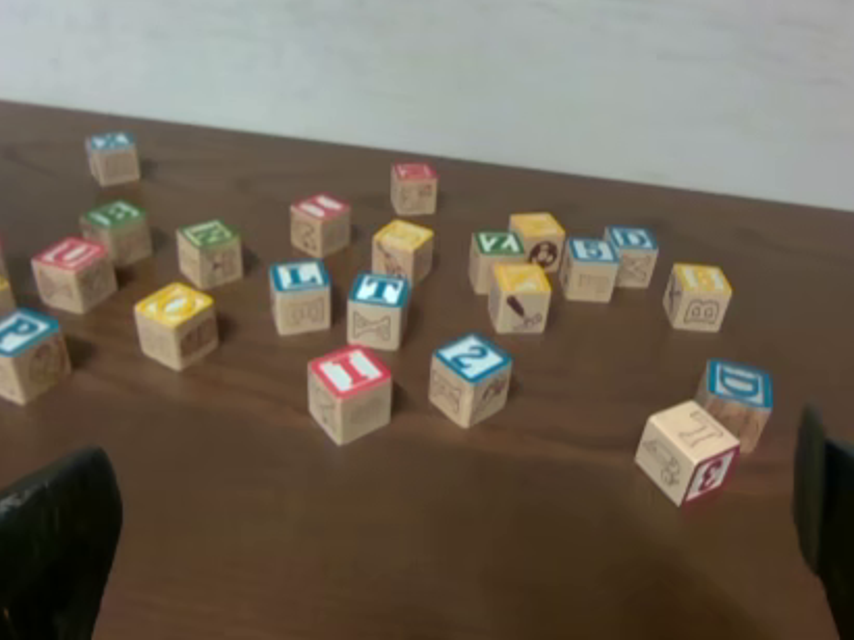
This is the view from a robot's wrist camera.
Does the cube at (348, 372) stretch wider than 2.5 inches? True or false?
False.
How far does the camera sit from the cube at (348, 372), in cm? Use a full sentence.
The range from the camera to the cube at (348, 372) is 31.7 centimetres.
